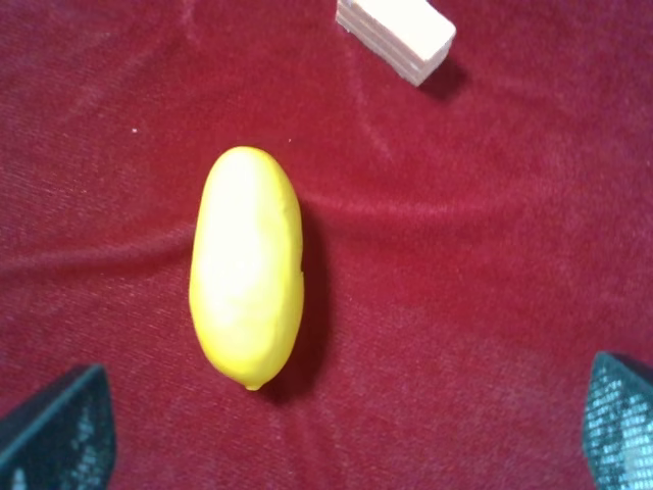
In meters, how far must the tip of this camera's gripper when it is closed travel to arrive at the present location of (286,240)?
0.19

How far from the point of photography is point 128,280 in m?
0.35

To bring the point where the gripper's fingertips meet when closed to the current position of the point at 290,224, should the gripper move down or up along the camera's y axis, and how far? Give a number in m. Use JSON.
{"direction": "up", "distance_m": 0.043}

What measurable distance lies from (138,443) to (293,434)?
0.276 feet

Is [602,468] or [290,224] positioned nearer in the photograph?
[602,468]

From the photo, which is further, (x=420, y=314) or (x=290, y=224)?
(x=420, y=314)

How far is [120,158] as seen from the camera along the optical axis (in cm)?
36.3

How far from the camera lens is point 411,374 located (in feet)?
1.12

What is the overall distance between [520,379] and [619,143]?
150mm

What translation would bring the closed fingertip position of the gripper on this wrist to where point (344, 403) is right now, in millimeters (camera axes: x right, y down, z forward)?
(6, 55, 220)

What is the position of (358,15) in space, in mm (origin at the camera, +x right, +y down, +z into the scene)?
(19, -133, 353)

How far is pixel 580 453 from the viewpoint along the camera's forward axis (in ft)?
1.10

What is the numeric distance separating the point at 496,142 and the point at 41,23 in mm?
282

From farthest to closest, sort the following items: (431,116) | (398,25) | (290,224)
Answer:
(431,116), (398,25), (290,224)

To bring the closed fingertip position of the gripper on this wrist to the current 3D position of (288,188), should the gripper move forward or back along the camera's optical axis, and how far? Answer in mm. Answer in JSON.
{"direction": "forward", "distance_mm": 197}

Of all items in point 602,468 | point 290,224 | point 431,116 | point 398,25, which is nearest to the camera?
point 602,468

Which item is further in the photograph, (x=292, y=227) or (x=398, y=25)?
(x=398, y=25)

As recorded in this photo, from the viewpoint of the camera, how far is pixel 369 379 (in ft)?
1.12

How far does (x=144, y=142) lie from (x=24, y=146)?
69mm

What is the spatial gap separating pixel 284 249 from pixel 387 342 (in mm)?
87

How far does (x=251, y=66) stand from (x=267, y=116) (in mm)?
33

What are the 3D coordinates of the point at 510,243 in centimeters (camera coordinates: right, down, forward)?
(10.7, -0.3, 35.4)

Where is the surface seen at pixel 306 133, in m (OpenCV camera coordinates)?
(-0.011, -0.068, 0.365)

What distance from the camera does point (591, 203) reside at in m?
0.36

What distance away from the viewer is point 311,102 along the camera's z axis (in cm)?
36.8

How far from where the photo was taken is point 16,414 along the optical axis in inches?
3.79

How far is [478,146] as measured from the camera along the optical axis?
1.195 ft
